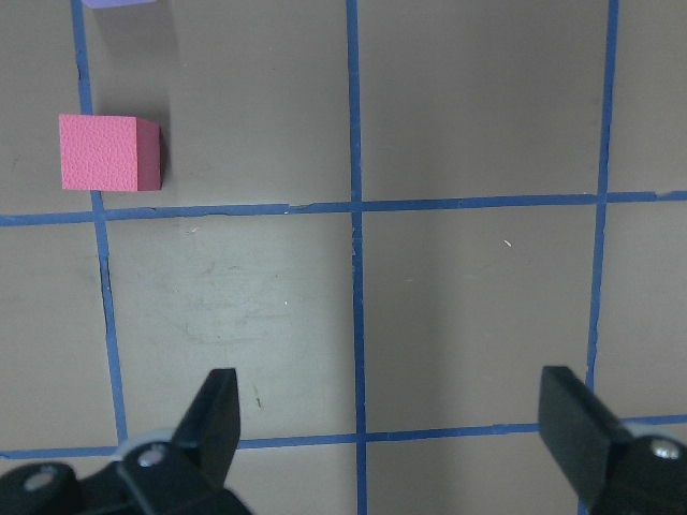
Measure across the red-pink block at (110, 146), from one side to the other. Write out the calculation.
Real size ≈ 5.8 cm
Opposite edges: (110, 116), (110, 190)
Size in the image = 190 − 116 = 74 px
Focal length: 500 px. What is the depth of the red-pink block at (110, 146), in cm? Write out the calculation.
Depth = focal length × real size / size in the image = 500 × 5.8 / 74 = 39.2 cm
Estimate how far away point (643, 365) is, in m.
0.521
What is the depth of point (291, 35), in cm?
44.8
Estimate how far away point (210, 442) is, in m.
0.117
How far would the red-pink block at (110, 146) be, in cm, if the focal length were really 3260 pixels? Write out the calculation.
Depth = focal length × real size / size in the image = 3260 × 5.8 / 74 = 255.5 cm
